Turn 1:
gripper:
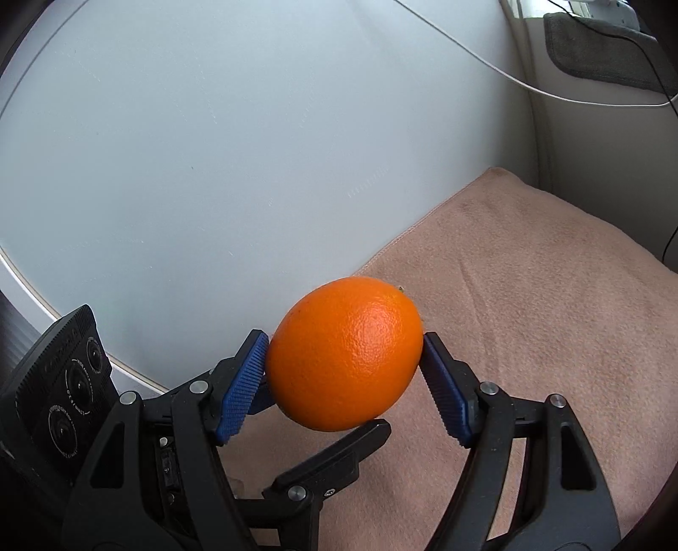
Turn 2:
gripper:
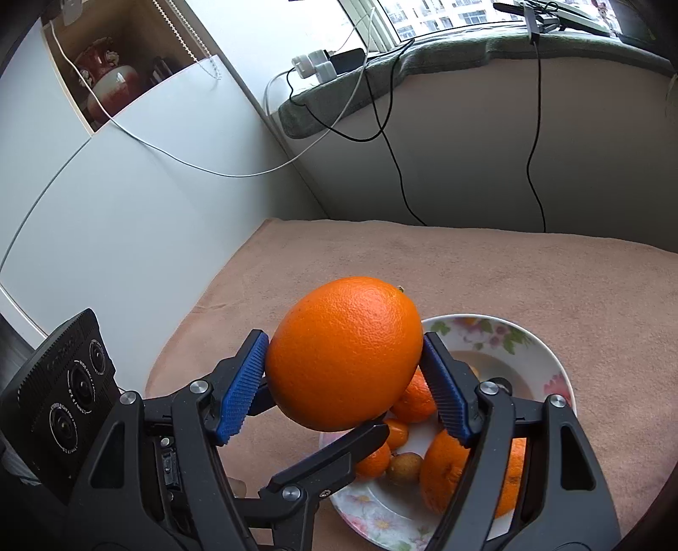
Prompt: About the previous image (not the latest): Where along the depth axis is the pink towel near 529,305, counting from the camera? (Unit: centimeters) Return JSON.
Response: {"value_cm": 13.6}

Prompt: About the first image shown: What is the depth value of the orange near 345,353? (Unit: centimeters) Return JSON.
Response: {"value_cm": 8.7}

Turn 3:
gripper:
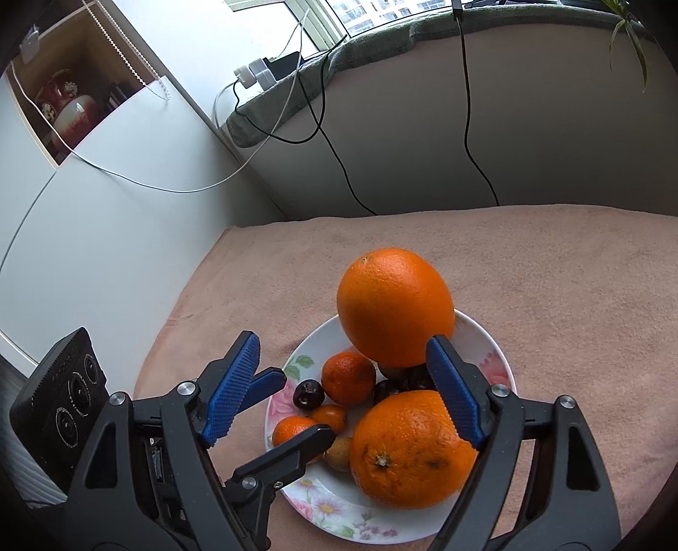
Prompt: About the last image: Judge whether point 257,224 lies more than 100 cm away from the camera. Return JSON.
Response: {"value": false}

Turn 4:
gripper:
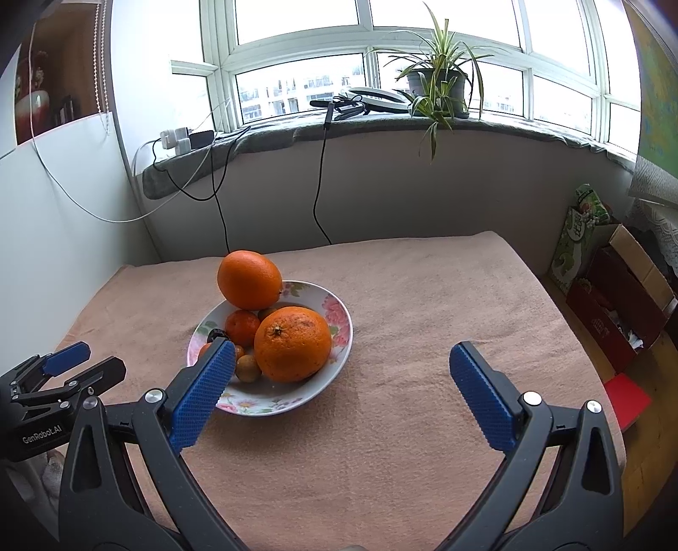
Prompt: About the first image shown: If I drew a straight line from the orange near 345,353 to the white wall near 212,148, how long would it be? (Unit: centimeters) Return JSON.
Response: {"value_cm": 14.6}

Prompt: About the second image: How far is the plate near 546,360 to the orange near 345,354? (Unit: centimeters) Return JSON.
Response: {"value_cm": 14.2}

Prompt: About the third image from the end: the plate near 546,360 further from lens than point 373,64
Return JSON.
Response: {"value": false}

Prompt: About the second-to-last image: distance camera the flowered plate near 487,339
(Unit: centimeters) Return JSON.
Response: {"value_cm": 13.8}

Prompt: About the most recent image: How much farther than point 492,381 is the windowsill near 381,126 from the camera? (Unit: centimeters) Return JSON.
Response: {"value_cm": 37.5}

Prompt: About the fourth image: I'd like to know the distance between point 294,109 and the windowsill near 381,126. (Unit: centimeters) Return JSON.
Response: {"value_cm": 89.4}

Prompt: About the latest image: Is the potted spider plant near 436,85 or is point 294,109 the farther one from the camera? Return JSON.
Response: {"value": "point 294,109"}

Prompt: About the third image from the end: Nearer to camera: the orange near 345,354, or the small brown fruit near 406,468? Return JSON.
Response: {"value": "orange"}

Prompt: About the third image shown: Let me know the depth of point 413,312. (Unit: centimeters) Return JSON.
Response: {"value_cm": 12.8}

